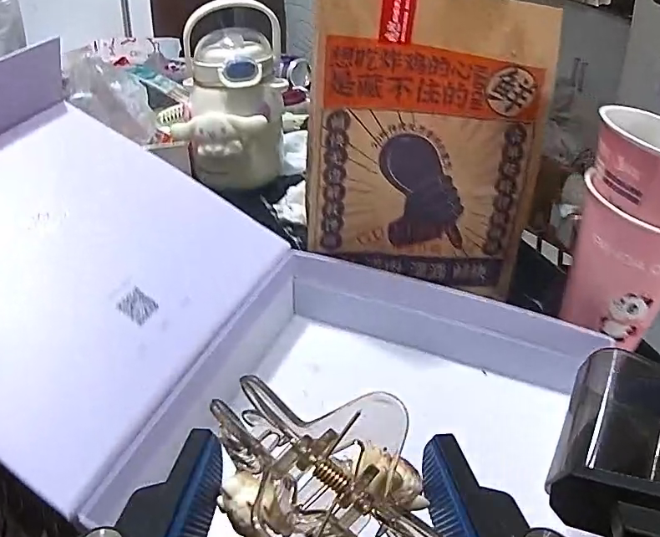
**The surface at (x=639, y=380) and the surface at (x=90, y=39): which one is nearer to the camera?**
surface at (x=639, y=380)

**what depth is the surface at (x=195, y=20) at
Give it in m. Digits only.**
0.440

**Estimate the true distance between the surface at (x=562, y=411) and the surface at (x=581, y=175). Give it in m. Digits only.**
1.712

